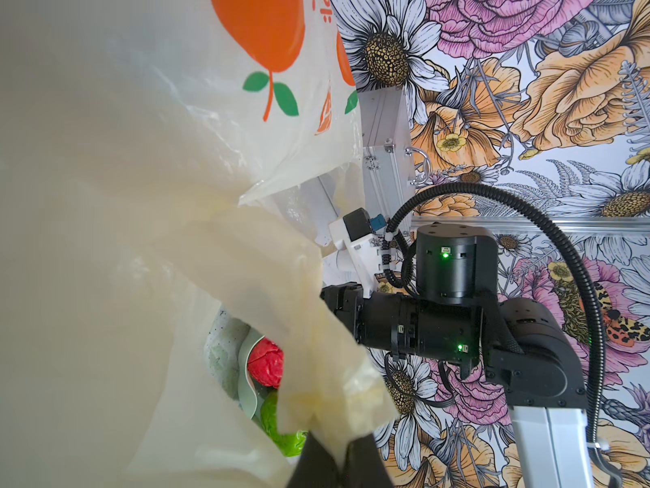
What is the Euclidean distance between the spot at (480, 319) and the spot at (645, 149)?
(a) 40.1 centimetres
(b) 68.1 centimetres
(b)
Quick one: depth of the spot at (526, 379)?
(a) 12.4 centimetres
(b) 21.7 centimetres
(b)
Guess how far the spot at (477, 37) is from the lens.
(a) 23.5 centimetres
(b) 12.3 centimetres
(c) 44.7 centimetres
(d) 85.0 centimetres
(c)
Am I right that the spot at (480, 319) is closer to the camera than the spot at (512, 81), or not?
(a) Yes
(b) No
(a)
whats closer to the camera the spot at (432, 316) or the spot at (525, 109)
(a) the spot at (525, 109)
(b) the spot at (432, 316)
(b)
